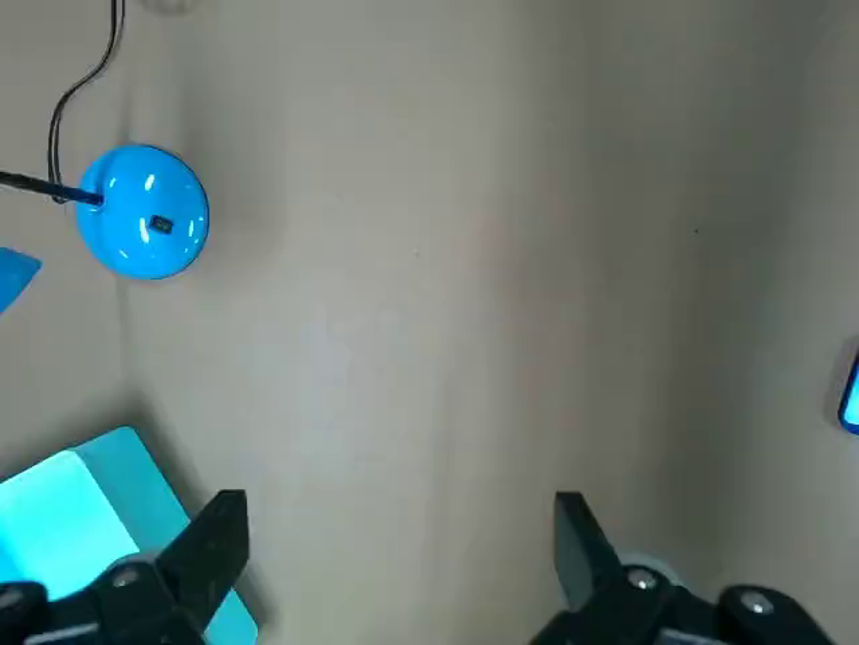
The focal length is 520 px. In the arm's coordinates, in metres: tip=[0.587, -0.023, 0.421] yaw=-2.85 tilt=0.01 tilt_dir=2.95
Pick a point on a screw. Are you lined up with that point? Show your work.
Screw: pixel (753, 601)
Spot straight below the gripper: (428, 326)
Error right in the picture ~ 0.064 m
Error up in the picture ~ 0.013 m, after correcting for the viewing angle (in raw pixels, the point is below the landing spot)
Picture right, in the arm's axes = (cos(yaw), sin(yaw)) = (cos(-2.85), sin(-2.85)) = (-0.958, -0.287)
Picture up, in the arm's axes = (-sin(yaw), cos(yaw)) = (0.287, -0.958)
Move = error right * picture right + error up * picture up = 0.064 * (-0.958, -0.287) + 0.013 * (0.287, -0.958) = (-0.058, -0.031) m
New position = tip + move = (0.587, -0.023) + (-0.058, -0.031) = (0.529, -0.054) m
Distance to move = sqrt((-0.058)**2 + (-0.031)**2) = 0.066 m
Lined up (within 0.02 m)? 0.066 >= 0.02, so no
